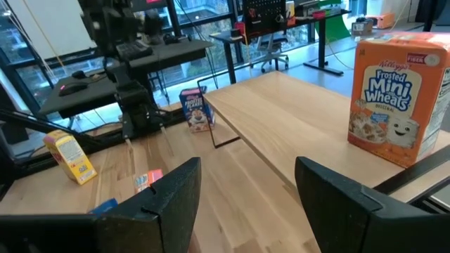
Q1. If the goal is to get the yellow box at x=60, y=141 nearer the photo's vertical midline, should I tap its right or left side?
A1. Left

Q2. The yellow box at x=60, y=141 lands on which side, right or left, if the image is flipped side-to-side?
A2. Right

